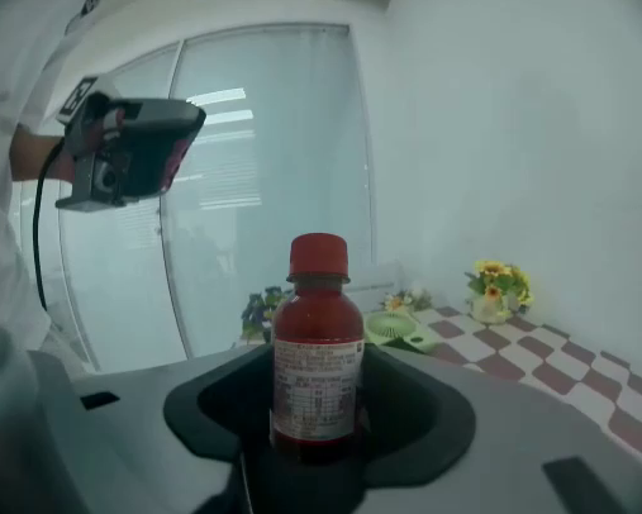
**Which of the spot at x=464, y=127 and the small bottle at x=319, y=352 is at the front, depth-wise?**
The small bottle at x=319, y=352, I think.

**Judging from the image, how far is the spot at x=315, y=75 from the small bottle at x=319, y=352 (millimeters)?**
That's roughly 1133 millimeters.

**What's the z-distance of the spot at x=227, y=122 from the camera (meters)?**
The camera is 0.707 meters from the spot at x=227, y=122.

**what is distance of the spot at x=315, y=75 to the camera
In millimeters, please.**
Roughly 720 millimeters from the viewpoint.

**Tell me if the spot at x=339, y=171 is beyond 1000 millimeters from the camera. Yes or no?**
No.

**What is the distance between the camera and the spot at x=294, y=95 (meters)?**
The camera is 0.728 meters from the spot at x=294, y=95.

